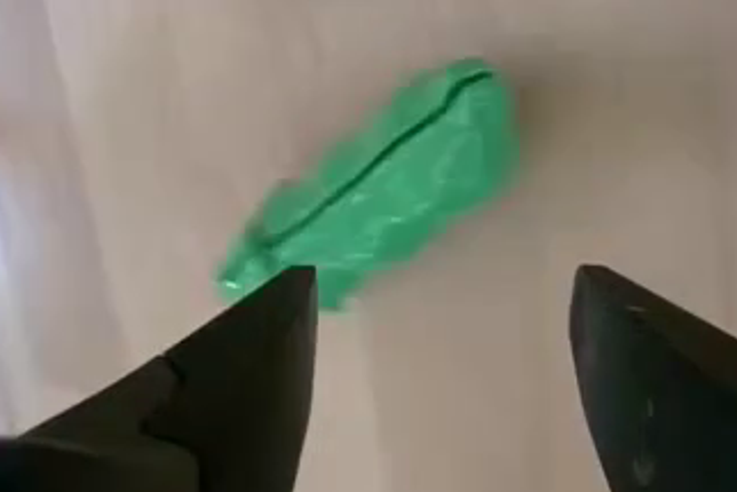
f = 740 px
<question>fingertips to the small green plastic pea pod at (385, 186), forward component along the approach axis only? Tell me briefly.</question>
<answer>The small green plastic pea pod at (385, 186): 1.9 inches.</answer>
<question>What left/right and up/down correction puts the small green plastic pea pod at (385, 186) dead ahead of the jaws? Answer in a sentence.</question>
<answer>Move 0.4 inches to the left and 0.0 inches up to align with the small green plastic pea pod at (385, 186).</answer>
